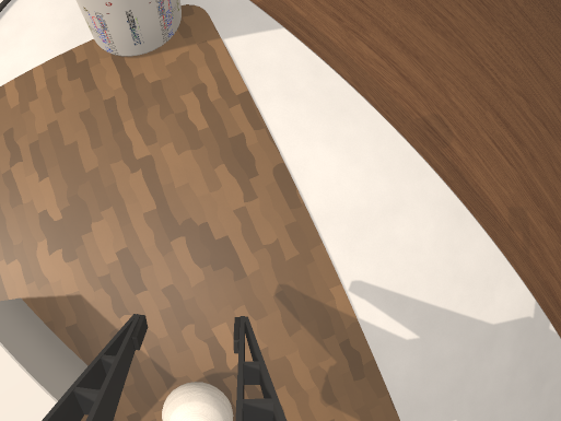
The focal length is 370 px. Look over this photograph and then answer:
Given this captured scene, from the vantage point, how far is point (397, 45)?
4.457 feet

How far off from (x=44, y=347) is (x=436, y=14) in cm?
183.1

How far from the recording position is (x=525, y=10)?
5.300ft

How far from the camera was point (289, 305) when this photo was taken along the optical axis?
21.6 centimetres

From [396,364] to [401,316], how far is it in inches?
1.32

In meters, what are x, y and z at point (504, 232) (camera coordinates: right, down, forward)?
(0.929, 0.087, 1.323)

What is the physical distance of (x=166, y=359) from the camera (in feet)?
0.650

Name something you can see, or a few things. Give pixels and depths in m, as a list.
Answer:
- ball [197, 416]: 0.161 m

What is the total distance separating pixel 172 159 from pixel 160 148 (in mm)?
11

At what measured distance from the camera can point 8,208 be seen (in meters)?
0.192

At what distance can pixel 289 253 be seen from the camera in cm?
22.1

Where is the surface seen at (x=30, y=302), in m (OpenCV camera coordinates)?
(-0.156, 0.057, 0.186)

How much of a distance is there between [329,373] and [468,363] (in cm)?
11.4

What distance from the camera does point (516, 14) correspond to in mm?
1584

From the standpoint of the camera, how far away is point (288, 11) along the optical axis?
1.291 m
